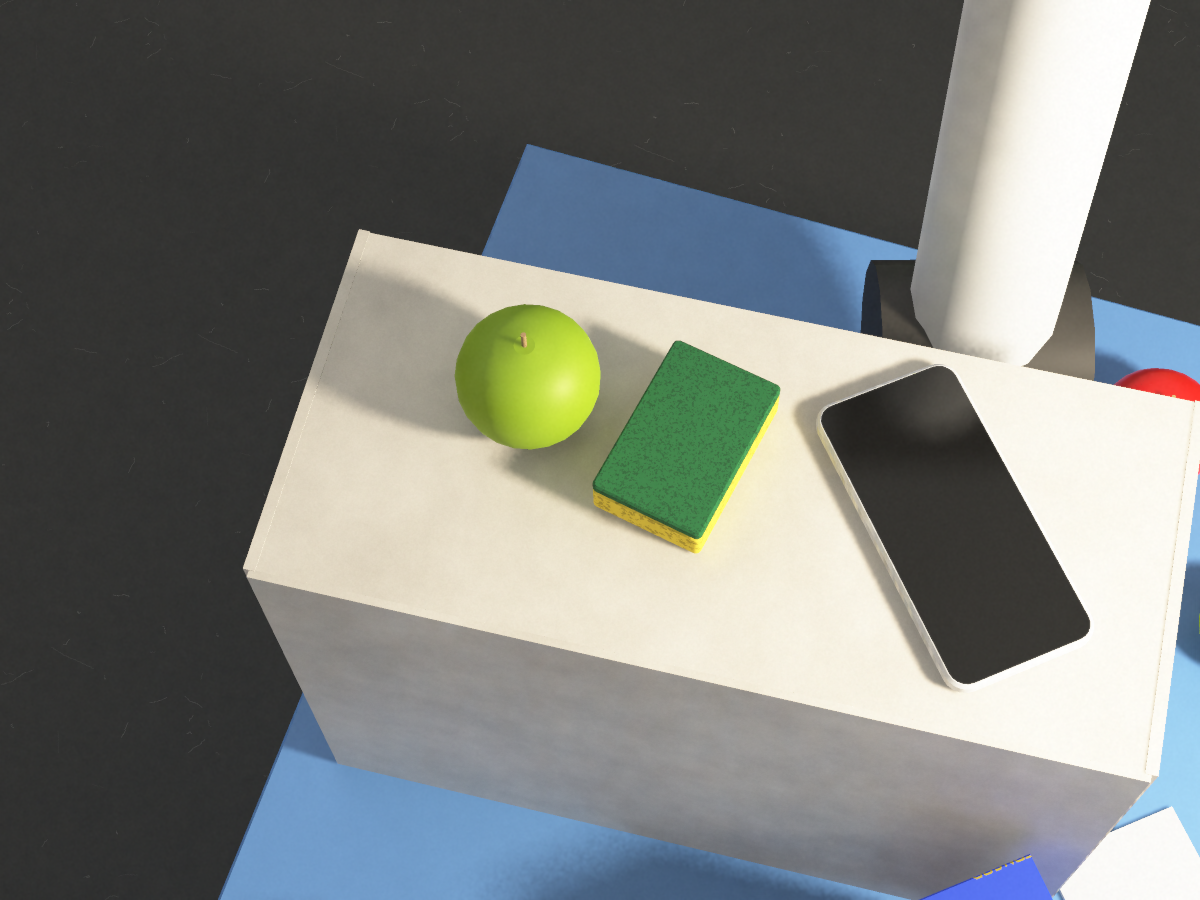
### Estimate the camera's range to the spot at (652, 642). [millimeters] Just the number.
921

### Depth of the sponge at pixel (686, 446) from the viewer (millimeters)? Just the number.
936

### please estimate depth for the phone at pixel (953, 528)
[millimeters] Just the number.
934

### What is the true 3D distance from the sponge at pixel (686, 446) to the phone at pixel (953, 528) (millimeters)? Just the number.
131

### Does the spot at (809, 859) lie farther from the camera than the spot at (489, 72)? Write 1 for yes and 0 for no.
0

